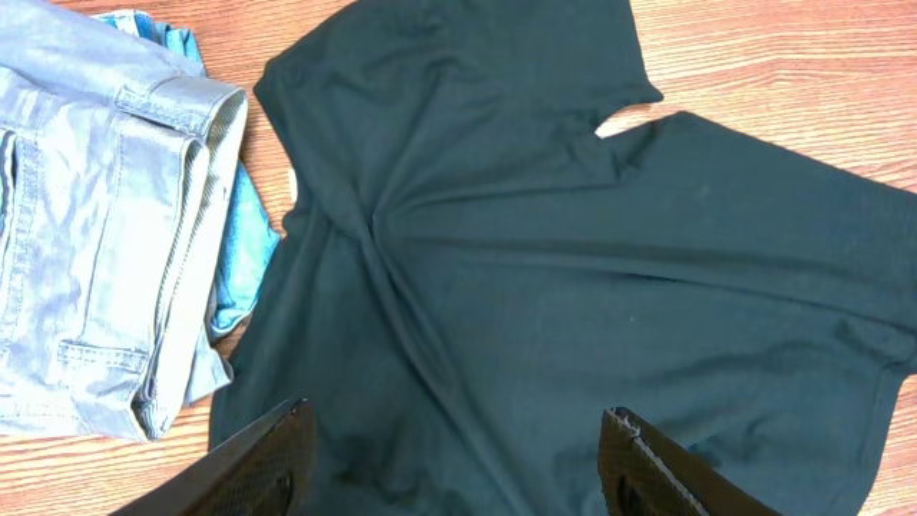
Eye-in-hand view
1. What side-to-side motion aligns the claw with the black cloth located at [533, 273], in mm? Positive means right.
60
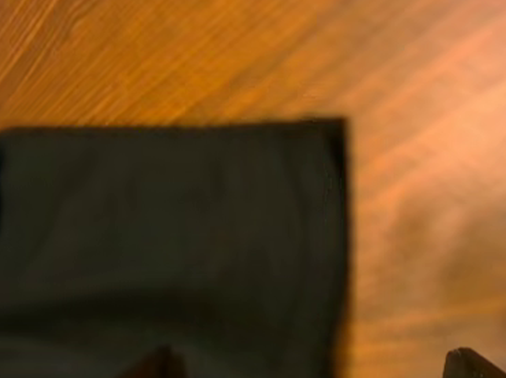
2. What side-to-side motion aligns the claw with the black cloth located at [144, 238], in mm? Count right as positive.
-93
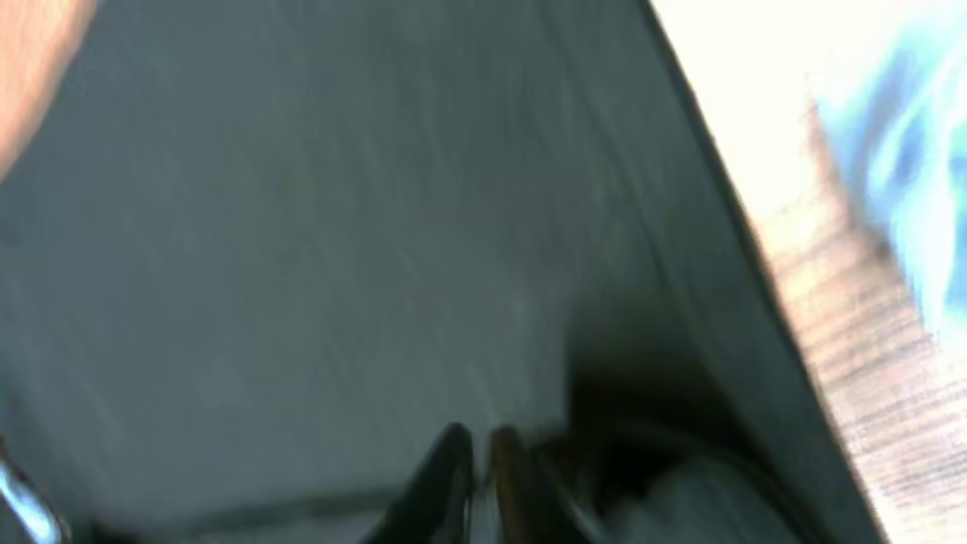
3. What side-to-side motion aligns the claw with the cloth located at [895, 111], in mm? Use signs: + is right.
66
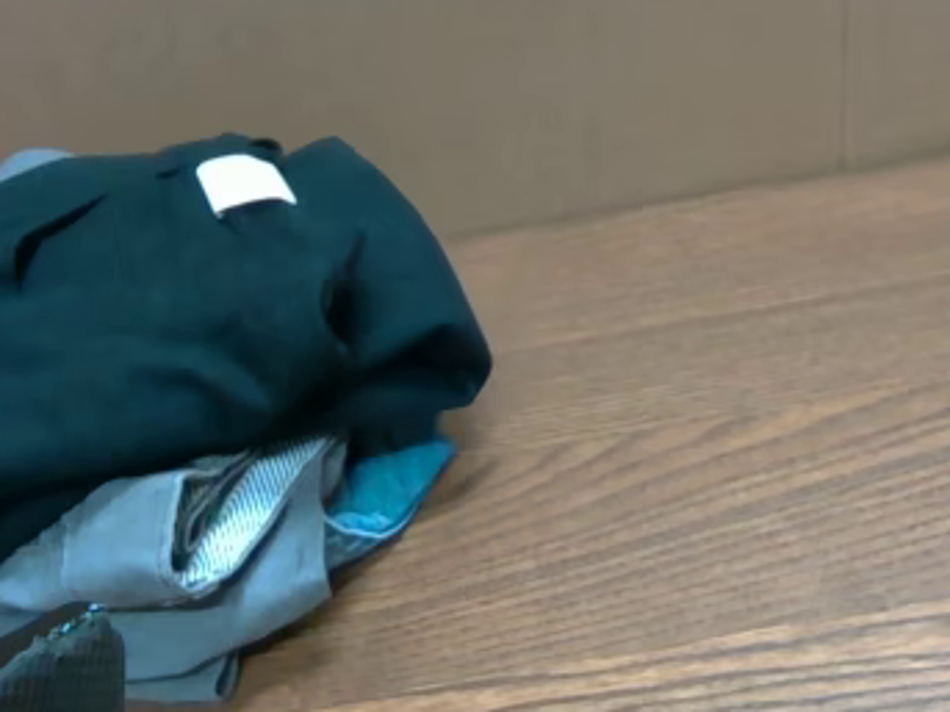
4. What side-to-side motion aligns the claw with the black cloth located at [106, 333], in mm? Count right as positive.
-149
